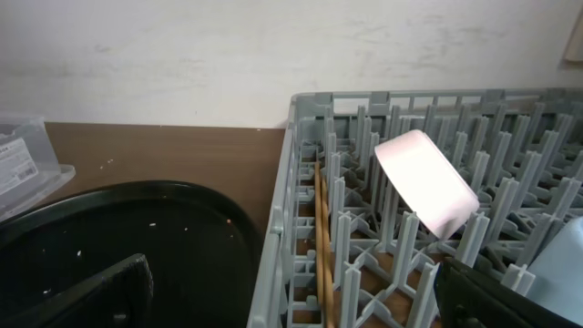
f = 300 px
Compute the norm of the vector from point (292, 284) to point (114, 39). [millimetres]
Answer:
The distance separating point (292, 284) and point (114, 39) is roughly 627 mm.
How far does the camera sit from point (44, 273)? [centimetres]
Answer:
The camera sees point (44, 273) at a depth of 31.6 cm.
